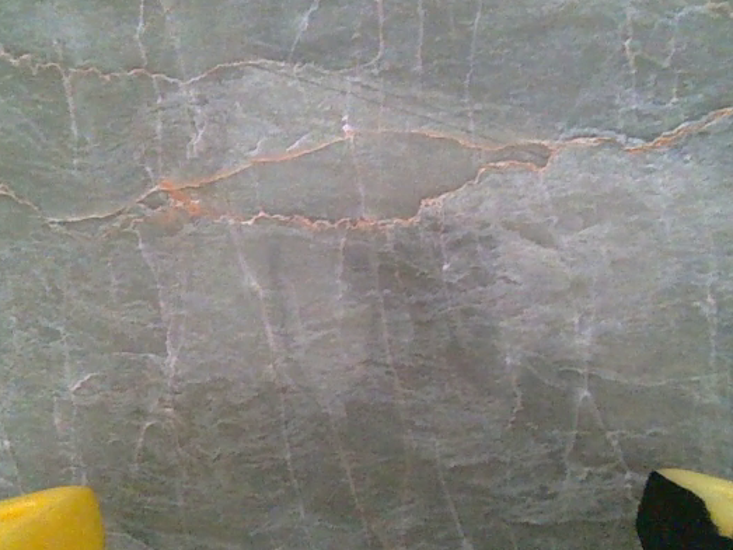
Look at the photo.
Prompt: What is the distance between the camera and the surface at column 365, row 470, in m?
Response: roughly 0.103 metres

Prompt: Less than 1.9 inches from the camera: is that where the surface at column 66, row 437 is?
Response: no

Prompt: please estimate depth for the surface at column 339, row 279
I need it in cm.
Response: roughly 10.4 centimetres

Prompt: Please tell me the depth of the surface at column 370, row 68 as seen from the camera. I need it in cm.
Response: roughly 10.4 centimetres

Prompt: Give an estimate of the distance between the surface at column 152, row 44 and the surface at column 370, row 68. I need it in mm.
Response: roughly 43 millimetres

